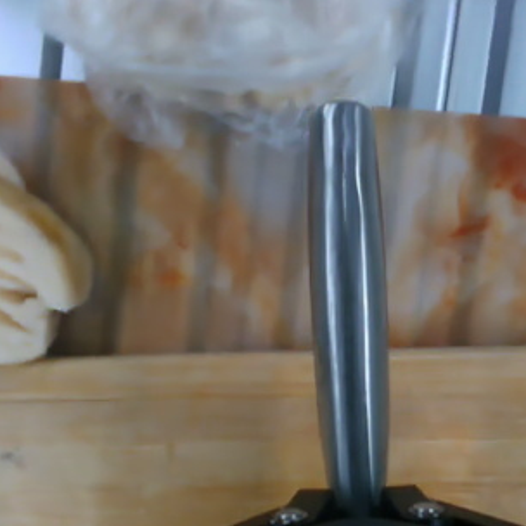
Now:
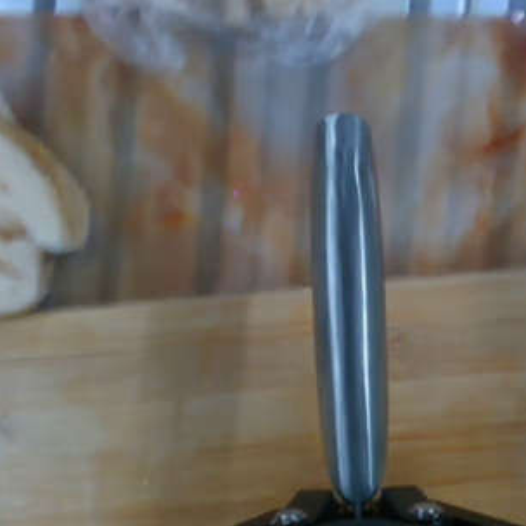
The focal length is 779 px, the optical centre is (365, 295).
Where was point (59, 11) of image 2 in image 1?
[65, 78]
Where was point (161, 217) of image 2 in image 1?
[159, 275]
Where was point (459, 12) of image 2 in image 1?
[437, 110]
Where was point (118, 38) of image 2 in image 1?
[121, 118]
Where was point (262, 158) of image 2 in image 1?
[252, 228]
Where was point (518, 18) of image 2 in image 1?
[490, 118]
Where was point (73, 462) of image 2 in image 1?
[76, 493]
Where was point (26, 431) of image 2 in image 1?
[35, 464]
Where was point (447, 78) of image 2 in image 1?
[424, 167]
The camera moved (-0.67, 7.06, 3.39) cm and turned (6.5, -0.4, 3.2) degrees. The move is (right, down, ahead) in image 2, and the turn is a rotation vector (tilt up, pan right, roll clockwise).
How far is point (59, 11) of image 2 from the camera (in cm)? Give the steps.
Match in image 1: (65, 78)
Lens distortion: small
Without the rotation = (65, 78) rotated by (-6.5, 0.4, -3.2) degrees = (69, 187)
Parallax in y = 187 - 11 = 176 px
Pixels from centre = 187 - 295 = -108 px
Depth = (focal length · move down - pixels from centre · move ahead) / parallax = (779 · 7.06 - (-108) · 3.39) / 176 = (5499.74 - (-366.12)) / 176 = 5865.86 / 176 = 33.3 cm
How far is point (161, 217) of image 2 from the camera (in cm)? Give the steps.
Match in image 1: (159, 275)
Lens distortion: small
Without the rotation = (159, 275) rotated by (-6.5, 0.4, -3.2) degrees = (166, 375)
Parallax in y = 375 - 217 = 158 px
Pixels from centre = 375 - 295 = 80 px
Depth = (focal length · move down - pixels from centre · move ahead) / parallax = (779 · 7.06 - 80 · 3.39) / 158 = (5499.74 - 271.2) / 158 = 5228.54 / 158 = 33.1 cm
